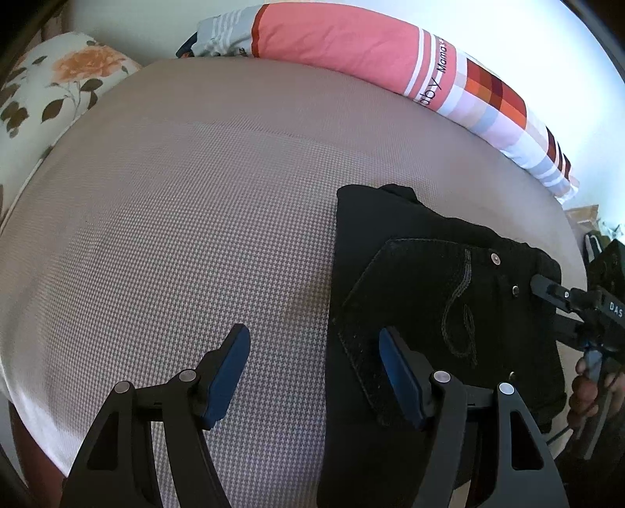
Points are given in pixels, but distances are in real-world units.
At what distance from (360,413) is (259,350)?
68 mm

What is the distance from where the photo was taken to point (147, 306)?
127 millimetres

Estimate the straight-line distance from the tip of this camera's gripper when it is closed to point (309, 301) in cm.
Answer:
2.5

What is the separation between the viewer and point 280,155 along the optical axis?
0.205m

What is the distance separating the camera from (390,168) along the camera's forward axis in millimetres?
231

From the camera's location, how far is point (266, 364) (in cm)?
13.0

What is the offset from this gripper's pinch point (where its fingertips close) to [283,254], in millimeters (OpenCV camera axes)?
(-20, -42, 32)

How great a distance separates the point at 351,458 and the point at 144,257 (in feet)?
0.578

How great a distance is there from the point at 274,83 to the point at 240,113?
10.5 centimetres

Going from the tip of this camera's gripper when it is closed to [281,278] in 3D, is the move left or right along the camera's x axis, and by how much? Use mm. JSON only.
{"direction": "left", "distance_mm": 20}

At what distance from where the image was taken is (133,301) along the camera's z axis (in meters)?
0.126

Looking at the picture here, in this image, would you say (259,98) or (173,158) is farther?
(259,98)

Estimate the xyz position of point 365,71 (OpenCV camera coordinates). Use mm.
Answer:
(91, -338, 313)

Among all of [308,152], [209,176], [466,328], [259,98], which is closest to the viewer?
[466,328]

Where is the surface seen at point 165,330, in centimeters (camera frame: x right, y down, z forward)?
(-9.1, 4.0, 12.5)

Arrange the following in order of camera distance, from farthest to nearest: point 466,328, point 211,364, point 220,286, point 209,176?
point 209,176, point 220,286, point 466,328, point 211,364

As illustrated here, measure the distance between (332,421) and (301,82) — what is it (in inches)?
15.69

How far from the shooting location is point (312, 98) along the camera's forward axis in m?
0.268

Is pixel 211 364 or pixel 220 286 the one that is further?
pixel 220 286

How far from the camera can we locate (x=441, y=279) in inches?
4.96

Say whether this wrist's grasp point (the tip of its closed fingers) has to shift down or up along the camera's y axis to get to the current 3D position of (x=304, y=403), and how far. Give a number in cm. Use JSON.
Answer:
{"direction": "down", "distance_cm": 4.6}

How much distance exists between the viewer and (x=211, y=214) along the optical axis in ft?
0.540

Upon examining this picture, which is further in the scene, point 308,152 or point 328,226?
point 308,152

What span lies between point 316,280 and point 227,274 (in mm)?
59

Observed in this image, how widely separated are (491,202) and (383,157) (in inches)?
7.08

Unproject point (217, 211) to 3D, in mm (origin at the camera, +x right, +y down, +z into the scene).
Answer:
(-72, -40, 167)

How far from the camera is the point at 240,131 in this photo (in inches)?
8.30
